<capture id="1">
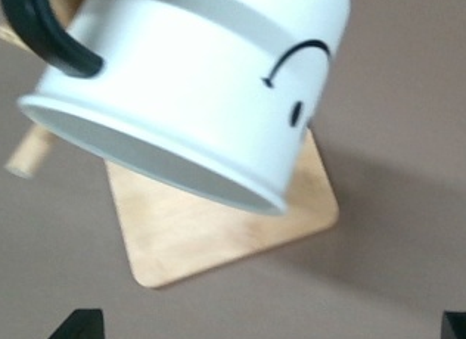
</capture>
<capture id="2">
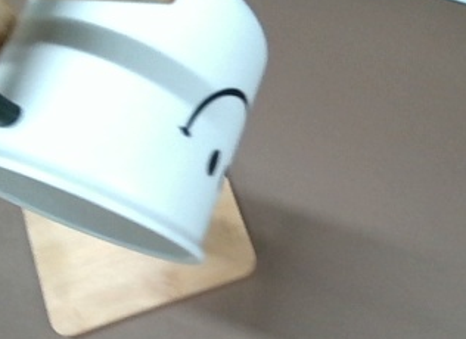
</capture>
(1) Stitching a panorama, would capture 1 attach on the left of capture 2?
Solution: yes
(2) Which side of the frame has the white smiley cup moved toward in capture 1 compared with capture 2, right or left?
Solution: right
